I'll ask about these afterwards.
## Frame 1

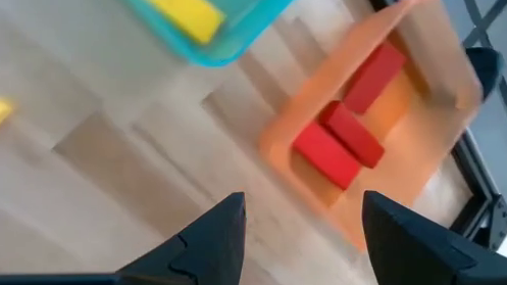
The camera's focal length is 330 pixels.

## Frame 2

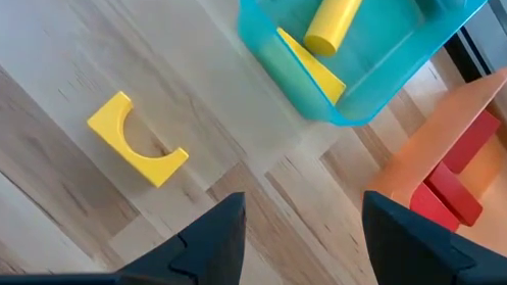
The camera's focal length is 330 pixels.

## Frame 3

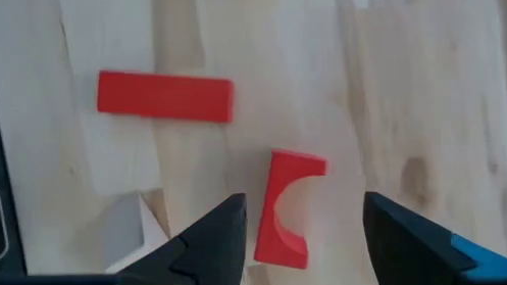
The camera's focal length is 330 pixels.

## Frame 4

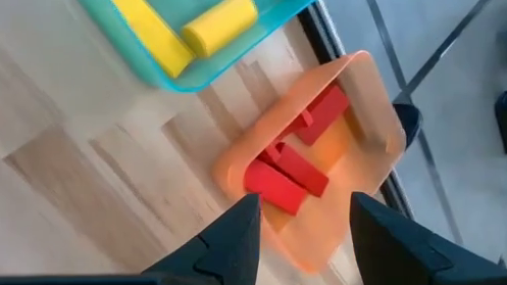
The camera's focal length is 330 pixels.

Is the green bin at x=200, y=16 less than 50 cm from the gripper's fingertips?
Yep
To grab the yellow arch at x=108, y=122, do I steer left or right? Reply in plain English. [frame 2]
Looks like left.
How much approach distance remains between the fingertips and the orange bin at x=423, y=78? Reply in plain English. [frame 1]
I'd say 24.4 cm.
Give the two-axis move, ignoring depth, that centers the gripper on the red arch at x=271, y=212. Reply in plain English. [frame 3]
Shift 1.5 cm left and 4.2 cm down.
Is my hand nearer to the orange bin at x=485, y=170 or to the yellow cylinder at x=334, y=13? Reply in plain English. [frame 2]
My pick is the yellow cylinder.
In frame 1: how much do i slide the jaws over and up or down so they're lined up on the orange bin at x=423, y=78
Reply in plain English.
Just 13.7 cm right and 0.6 cm up.
